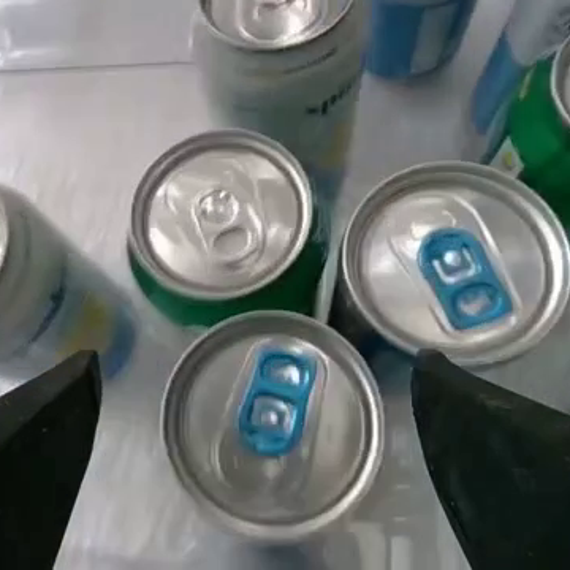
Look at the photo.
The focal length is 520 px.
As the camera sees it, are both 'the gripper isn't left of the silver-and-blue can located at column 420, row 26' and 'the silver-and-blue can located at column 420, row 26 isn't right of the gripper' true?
no
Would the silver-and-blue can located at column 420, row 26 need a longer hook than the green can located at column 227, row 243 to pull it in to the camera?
yes
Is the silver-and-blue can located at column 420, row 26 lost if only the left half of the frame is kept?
yes
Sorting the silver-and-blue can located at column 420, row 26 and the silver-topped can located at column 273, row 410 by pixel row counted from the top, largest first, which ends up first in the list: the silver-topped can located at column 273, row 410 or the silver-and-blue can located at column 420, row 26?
the silver-topped can
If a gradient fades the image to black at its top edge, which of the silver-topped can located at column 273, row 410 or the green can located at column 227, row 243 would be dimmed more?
the green can
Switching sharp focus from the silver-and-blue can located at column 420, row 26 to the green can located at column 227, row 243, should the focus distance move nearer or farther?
nearer
